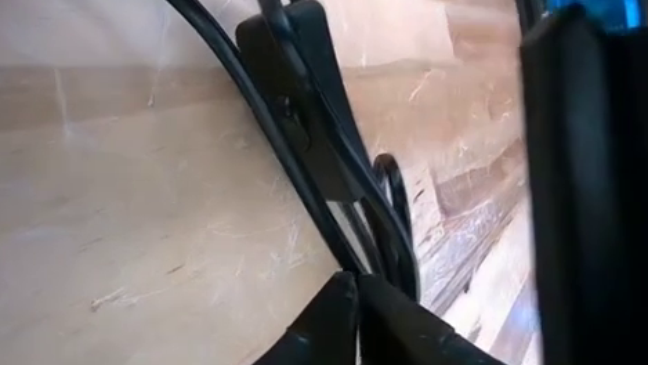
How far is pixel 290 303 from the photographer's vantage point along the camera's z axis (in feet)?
0.465

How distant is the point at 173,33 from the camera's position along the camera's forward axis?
0.121 metres

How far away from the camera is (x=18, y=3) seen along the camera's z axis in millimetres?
90

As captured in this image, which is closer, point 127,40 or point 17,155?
point 17,155

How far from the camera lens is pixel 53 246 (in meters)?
0.088

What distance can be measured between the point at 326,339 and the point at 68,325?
57 millimetres

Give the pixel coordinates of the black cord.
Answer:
(312,138)

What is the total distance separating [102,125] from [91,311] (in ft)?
0.137

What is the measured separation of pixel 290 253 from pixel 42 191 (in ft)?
0.255

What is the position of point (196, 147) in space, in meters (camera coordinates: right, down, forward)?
(-0.035, -0.010, 0.122)

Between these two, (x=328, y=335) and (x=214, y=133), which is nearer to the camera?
(x=328, y=335)

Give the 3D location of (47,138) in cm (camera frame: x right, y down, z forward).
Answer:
(-5.7, -0.9, 9.0)

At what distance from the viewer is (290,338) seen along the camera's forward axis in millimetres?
68

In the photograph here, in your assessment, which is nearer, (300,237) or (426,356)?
(426,356)

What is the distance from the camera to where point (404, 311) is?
0.078 m

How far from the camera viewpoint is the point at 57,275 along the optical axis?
0.087 metres

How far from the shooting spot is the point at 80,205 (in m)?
0.093
